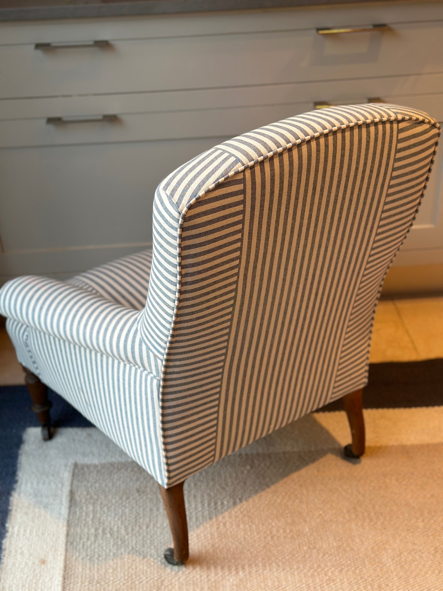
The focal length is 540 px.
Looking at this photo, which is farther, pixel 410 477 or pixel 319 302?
pixel 410 477

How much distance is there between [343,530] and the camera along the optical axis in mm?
1155

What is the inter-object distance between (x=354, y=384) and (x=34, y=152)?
3.60 feet

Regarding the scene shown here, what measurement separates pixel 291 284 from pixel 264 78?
0.89m

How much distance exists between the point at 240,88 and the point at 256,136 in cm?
93

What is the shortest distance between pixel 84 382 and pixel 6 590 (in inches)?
17.1

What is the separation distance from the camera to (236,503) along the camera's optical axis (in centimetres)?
122

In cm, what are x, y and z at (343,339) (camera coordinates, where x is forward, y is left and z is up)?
(108, -24, -9)

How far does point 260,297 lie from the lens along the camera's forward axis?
793 mm

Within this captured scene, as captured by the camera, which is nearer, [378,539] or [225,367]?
[225,367]

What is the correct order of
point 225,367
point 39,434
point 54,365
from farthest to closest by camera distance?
1. point 39,434
2. point 54,365
3. point 225,367

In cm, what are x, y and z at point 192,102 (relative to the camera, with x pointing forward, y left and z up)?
(151, 8, 54)

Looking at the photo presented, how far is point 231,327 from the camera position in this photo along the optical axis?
806 mm

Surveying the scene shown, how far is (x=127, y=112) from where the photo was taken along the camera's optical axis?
152 centimetres

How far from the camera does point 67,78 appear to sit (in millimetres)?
1461

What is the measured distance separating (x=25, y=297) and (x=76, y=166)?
27.3 inches

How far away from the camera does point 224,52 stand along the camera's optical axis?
4.75 feet

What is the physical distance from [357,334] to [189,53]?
88 centimetres

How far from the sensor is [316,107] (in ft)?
5.04

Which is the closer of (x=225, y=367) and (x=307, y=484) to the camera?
(x=225, y=367)

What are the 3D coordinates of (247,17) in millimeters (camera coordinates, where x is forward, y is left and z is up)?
(1403, -67, 719)

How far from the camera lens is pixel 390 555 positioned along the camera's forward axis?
1104mm

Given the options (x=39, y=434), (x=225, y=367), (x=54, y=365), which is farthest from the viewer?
(x=39, y=434)
